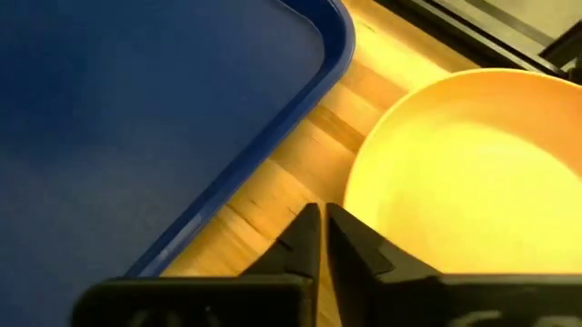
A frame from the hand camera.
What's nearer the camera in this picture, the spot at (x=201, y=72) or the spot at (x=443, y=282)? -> spot at (x=443, y=282)
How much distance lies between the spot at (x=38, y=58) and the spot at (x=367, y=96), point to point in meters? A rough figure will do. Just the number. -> 0.27
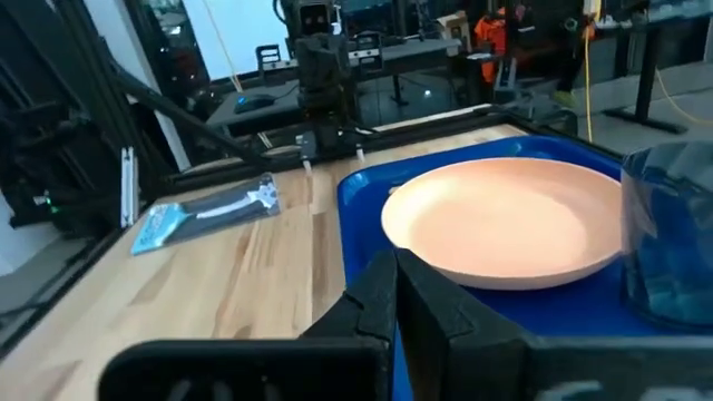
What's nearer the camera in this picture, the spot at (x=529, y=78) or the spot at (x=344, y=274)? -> spot at (x=344, y=274)
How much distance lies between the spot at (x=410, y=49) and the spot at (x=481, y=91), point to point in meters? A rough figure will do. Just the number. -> 2.16
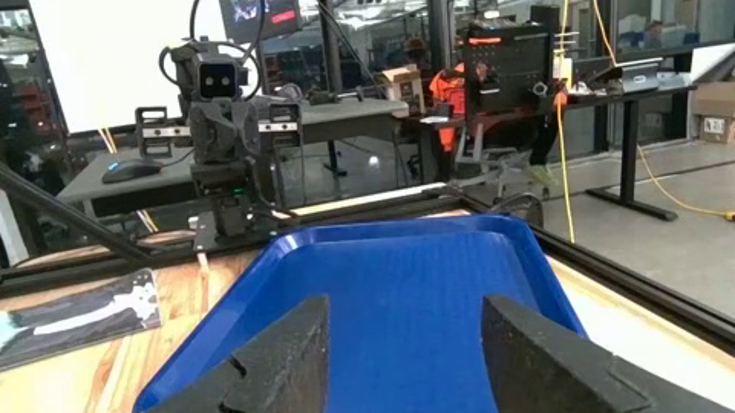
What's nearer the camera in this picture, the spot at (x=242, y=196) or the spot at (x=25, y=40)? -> spot at (x=242, y=196)
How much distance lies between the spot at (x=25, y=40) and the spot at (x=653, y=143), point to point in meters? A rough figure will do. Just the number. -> 4.77
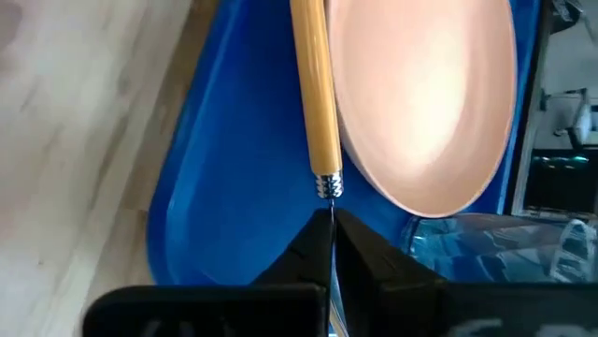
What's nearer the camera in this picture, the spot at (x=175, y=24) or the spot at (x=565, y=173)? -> spot at (x=175, y=24)
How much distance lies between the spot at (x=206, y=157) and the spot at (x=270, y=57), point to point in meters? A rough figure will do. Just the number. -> 0.07
